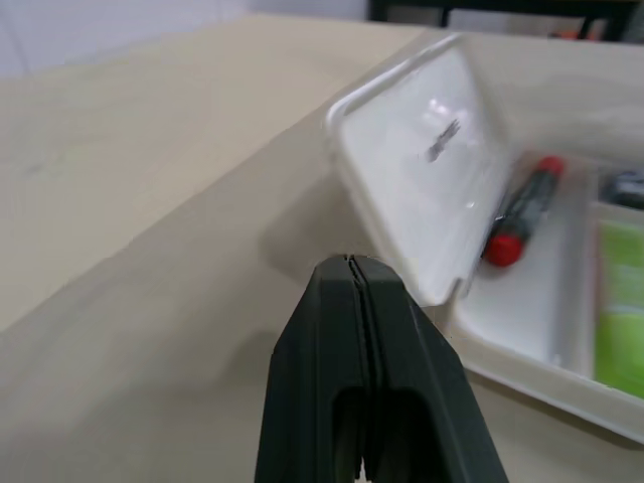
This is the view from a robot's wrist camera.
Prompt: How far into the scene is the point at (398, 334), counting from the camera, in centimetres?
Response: 6.5 centimetres from the camera.

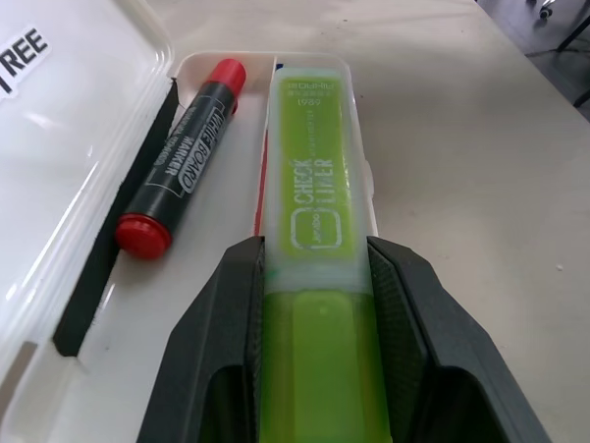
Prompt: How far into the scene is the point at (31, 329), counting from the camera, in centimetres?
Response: 9.2 centimetres from the camera.

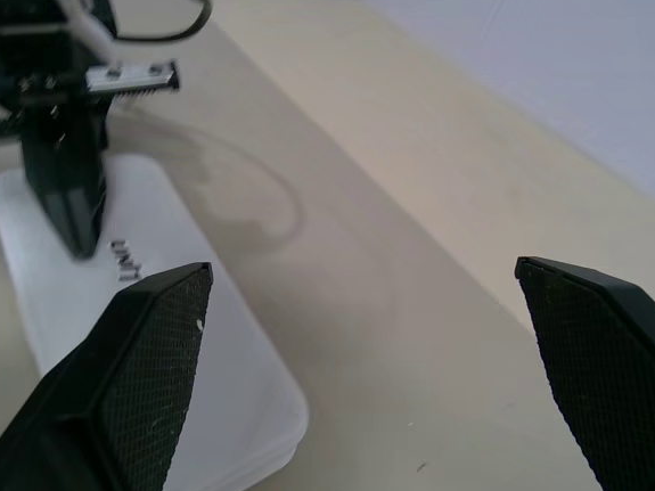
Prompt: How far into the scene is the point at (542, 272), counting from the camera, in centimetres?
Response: 9.1 centimetres from the camera.

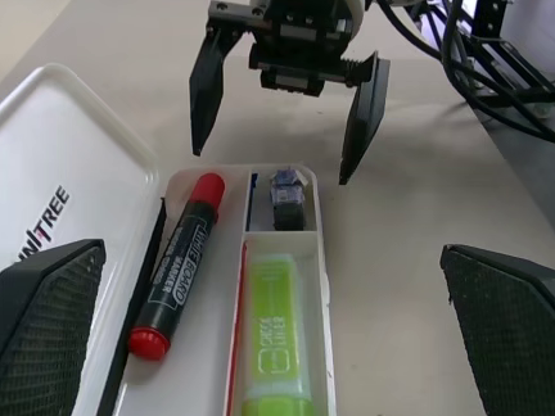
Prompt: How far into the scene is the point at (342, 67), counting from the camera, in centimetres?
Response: 29.0 centimetres from the camera.

